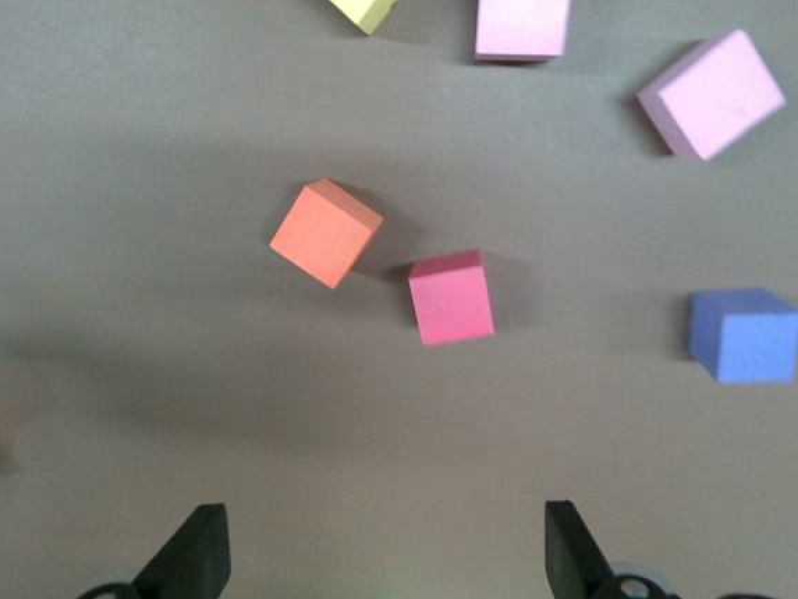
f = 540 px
Suppose a coordinate system puts the pinkish-red block at <450, 290> at a lower x than the orange block at <326, 230>. Toward which image side, right or left, does x increase? Answer in JSON. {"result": "left"}
Held up as a printed transparency and seen from its reverse side, which side of the pinkish-red block at <450, 290> would the orange block at <326, 230> be on, right or left? Answer in JSON. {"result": "right"}
